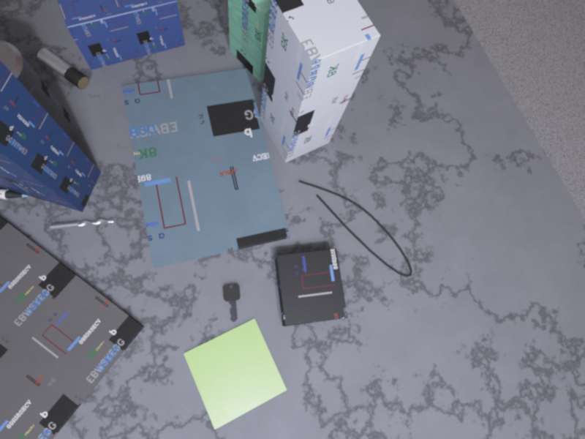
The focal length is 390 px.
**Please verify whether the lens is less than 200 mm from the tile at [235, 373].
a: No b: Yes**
a

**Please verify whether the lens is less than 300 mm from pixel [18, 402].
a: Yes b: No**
b

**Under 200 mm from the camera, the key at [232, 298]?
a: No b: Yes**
a

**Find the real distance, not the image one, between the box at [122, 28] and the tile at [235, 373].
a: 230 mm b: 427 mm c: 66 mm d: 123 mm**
b

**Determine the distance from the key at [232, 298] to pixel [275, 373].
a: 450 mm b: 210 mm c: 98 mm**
c

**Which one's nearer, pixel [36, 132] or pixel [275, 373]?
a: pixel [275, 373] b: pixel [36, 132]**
b

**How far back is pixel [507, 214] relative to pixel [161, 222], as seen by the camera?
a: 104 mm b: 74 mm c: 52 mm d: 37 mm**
b

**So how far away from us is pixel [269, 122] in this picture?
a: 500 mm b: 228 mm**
a

